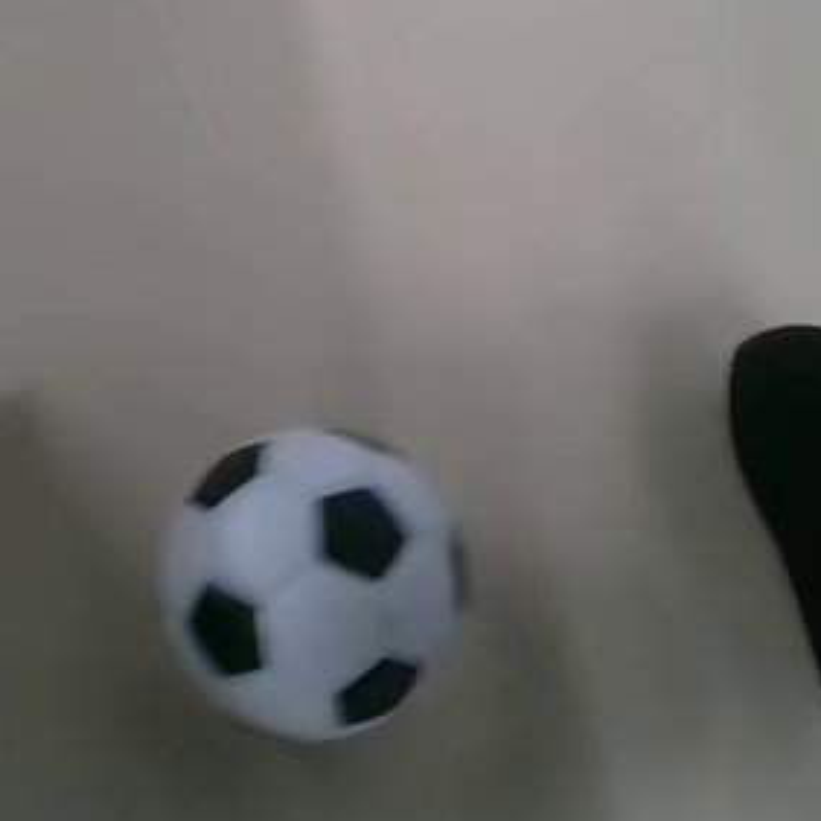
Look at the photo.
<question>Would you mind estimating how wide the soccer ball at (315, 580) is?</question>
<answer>~2.1 centimeters</answer>
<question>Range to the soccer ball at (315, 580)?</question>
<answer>~7.9 centimeters</answer>
